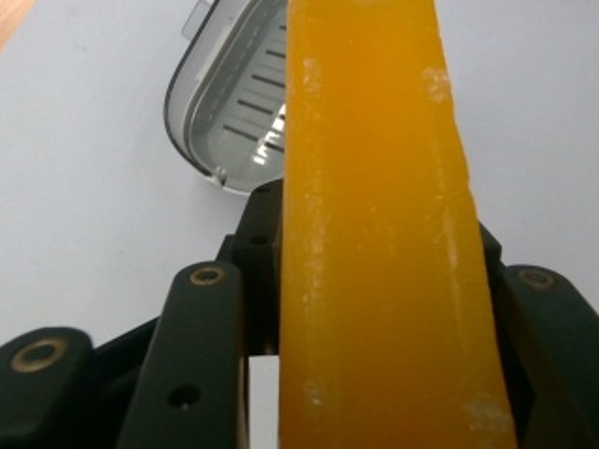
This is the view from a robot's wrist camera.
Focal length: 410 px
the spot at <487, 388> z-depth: 64 millimeters
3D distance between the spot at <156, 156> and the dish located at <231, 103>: 69 millimeters
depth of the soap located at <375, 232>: 73 millimeters
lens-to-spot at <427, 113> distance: 81 millimeters
